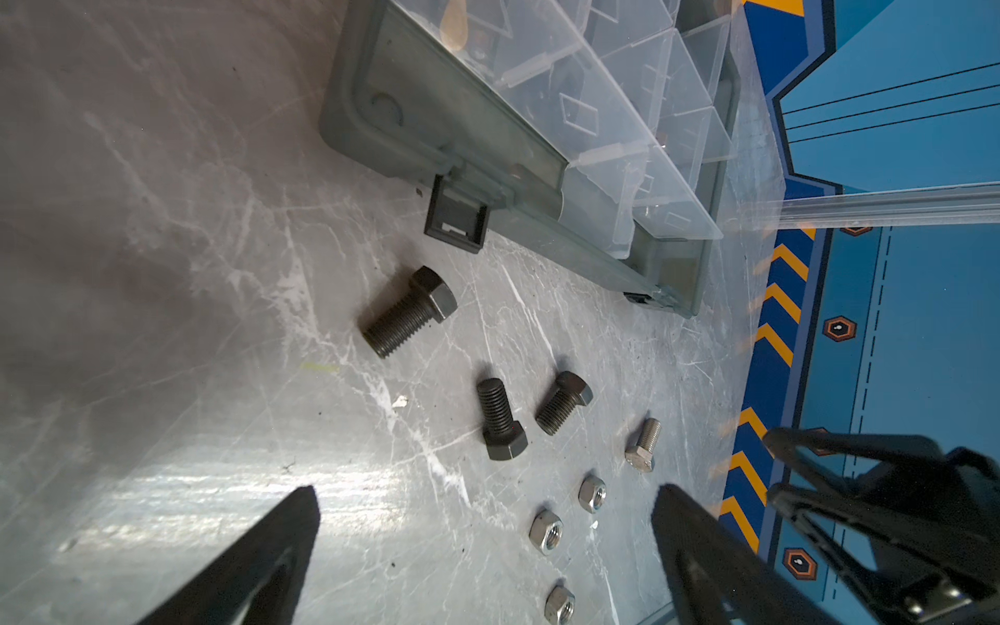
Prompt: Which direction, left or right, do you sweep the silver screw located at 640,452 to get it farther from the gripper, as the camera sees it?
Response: right

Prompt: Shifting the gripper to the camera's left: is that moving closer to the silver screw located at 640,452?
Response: no

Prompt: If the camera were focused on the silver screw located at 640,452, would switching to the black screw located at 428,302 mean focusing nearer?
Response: yes

